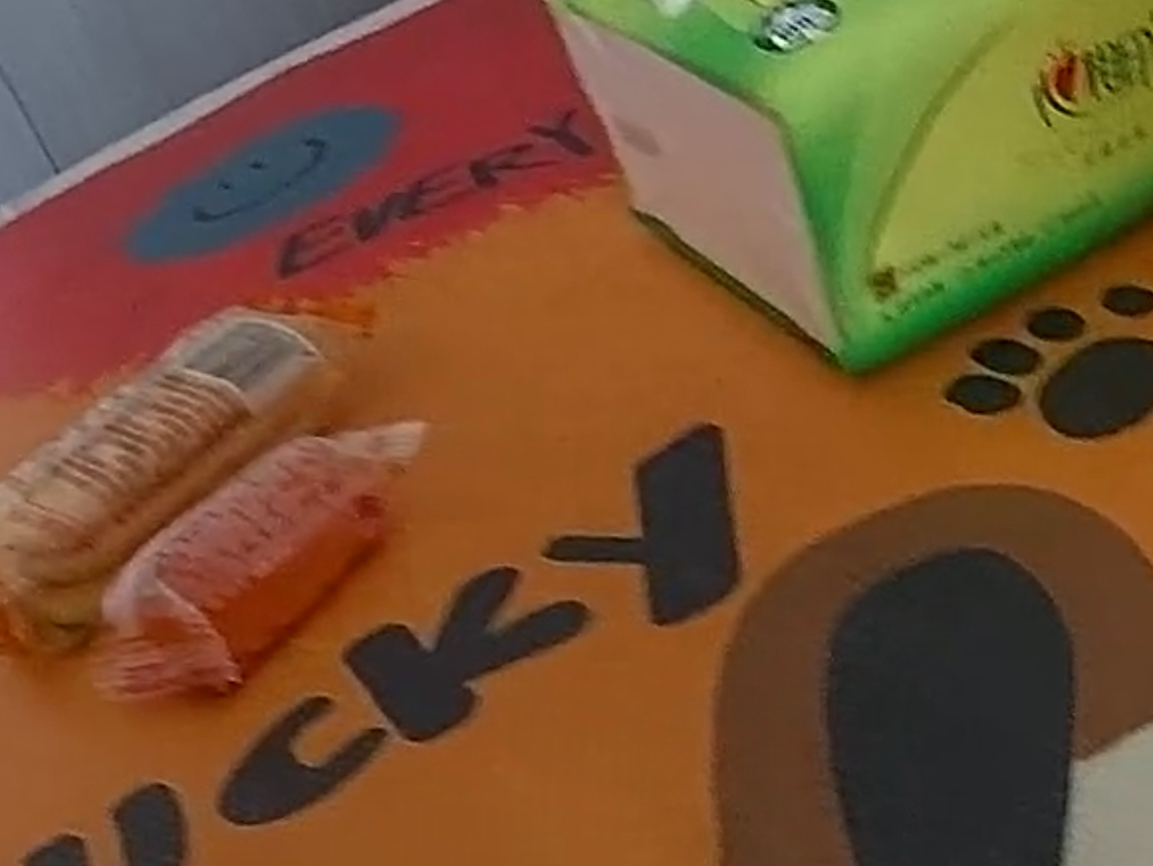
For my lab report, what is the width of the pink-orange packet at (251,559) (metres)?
roughly 0.027 metres
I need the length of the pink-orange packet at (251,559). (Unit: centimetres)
That's around 6.9 centimetres.
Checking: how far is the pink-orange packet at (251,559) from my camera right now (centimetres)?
Roughly 25.7 centimetres from the viewpoint.
